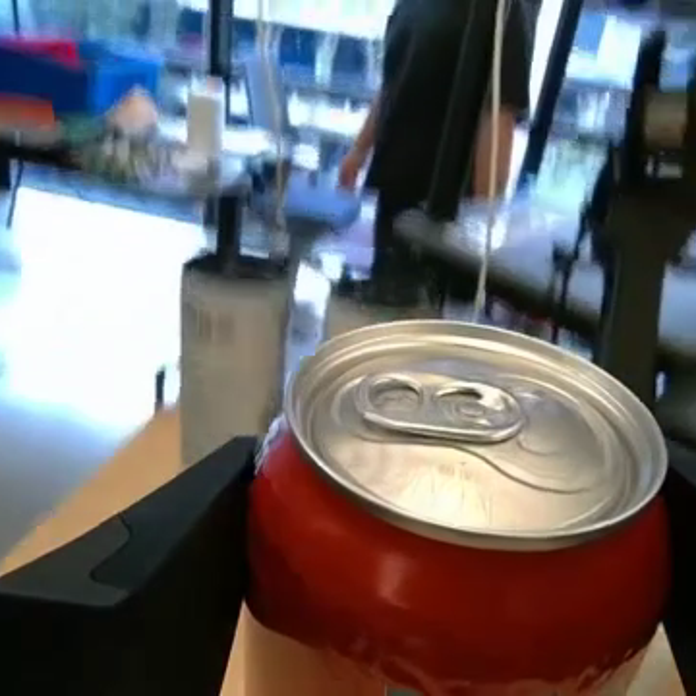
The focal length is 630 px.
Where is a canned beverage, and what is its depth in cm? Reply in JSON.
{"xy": [463, 553], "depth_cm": 7.2}
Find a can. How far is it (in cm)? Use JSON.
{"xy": [234, 292], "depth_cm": 29.6}
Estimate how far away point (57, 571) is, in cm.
6.2
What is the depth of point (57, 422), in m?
1.94
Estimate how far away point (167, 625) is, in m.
0.07
